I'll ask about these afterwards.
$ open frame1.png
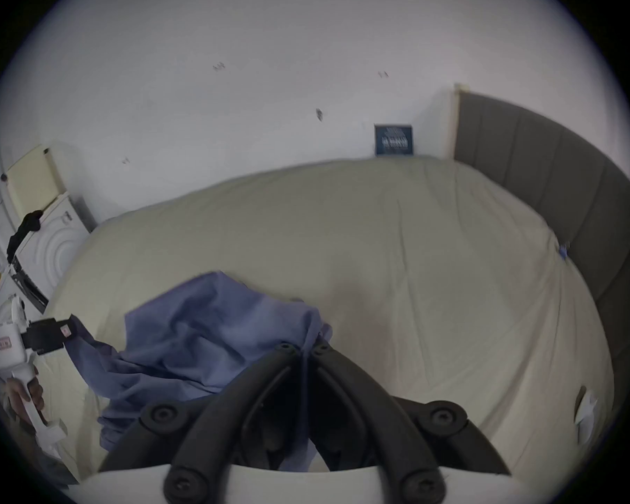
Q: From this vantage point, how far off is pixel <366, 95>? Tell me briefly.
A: Pixel <366, 95> is at a depth of 23.3 inches.
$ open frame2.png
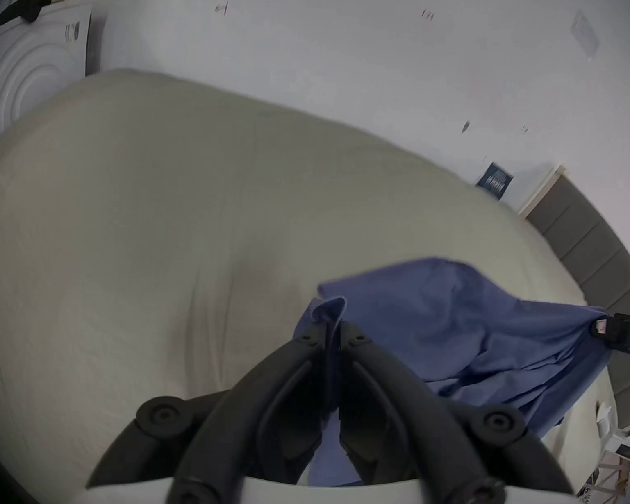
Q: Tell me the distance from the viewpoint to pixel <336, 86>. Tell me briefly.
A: The depth of pixel <336, 86> is 24.8 inches.
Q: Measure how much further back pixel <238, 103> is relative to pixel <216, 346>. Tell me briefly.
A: The range offset of pixel <238, 103> beyond pixel <216, 346> is 13.7 inches.
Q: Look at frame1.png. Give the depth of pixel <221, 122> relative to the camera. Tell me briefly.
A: Pixel <221, 122> sits 24.2 inches from the camera.
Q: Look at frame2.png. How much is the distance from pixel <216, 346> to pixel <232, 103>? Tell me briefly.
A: distance from pixel <216, 346> to pixel <232, 103> is roughly 23.4 inches
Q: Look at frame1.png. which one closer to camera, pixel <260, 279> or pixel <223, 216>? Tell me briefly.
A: Of pixel <223, 216> and pixel <260, 279>, the one nearer the lens is pixel <260, 279>.
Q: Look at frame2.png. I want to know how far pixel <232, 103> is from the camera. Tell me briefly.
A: Pixel <232, 103> sits 20.3 inches from the camera.
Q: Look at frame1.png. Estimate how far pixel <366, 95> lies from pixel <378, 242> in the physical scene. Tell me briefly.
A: A straight line from pixel <378, 242> to pixel <366, 95> would be 25.2 inches long.
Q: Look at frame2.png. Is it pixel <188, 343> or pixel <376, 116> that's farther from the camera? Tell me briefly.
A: Of the two, pixel <188, 343> and pixel <376, 116>, the farther is pixel <376, 116>.
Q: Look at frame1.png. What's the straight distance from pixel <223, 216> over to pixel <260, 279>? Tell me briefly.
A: Measured point to point, pixel <223, 216> and pixel <260, 279> are 10.9 inches apart.
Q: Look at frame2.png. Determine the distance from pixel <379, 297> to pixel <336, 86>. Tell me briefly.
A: The direct distance between pixel <379, 297> and pixel <336, 86> works out to 27.4 inches.
